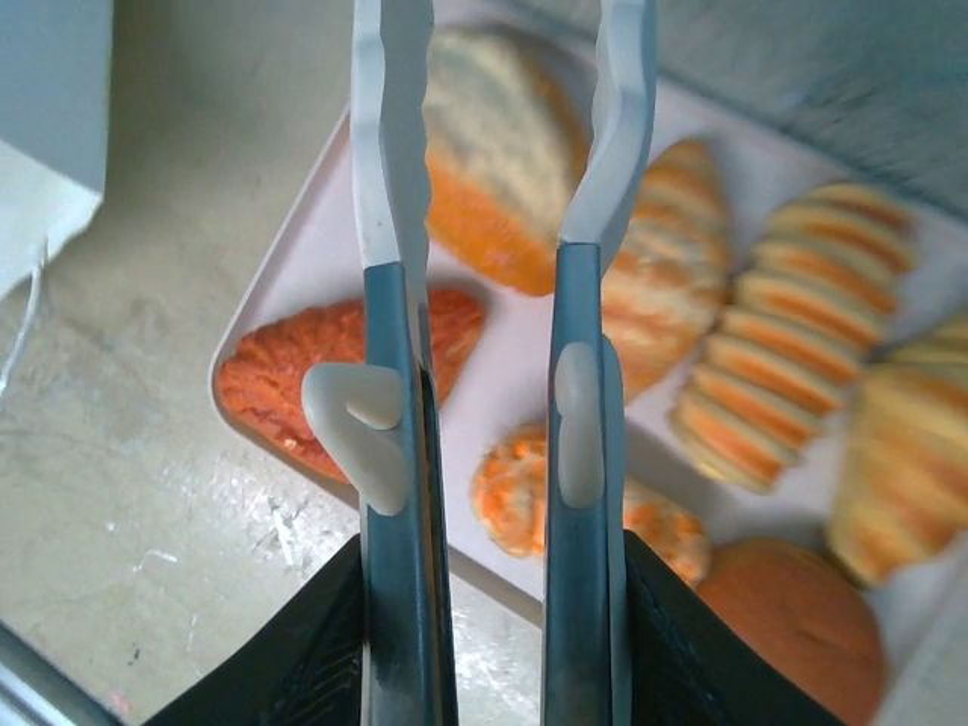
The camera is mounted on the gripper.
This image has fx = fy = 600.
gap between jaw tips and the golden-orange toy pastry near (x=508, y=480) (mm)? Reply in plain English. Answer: The Euclidean distance from the gripper fingertips to the golden-orange toy pastry near (x=508, y=480) is 176 millimeters.
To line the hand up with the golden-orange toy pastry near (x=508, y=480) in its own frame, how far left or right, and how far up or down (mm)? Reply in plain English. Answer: In the gripper's own frame, pointing the fingers straight at the golden-orange toy pastry near (x=508, y=480) calls for a shift of 8 millimeters right and 100 millimeters down.
